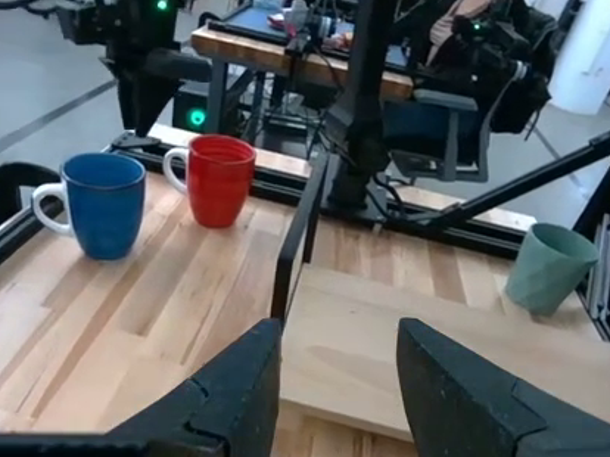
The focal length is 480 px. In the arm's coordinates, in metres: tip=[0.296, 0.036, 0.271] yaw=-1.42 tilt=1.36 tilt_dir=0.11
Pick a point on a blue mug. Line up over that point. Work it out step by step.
Blue mug: pixel (100, 192)
Spot straight below the gripper: below the picture
Gap right in the picture ≈ -0.193 m
Gap up in the picture ≈ 0.368 m
Picture right, in the arm's axes = (cos(yaw), sin(yaw)) = (cos(-1.42), sin(-1.42)) = (0.150, -0.989)
Picture up, in the arm's axes = (-sin(yaw), cos(yaw)) = (0.989, 0.150)
Move = gap right × picture right + gap up × picture up = -0.193 × (0.150, -0.989) + 0.368 × (0.989, 0.150) = (0.335, 0.246) m
Target = tip + move = (0.296, 0.036) + (0.335, 0.246) = (0.631, 0.282) m
Length of the move = √(0.335² + 0.246²) = 0.416 m
Lined up before the move (within 0.02 m)? 0.416 ≥ 0.02, so no
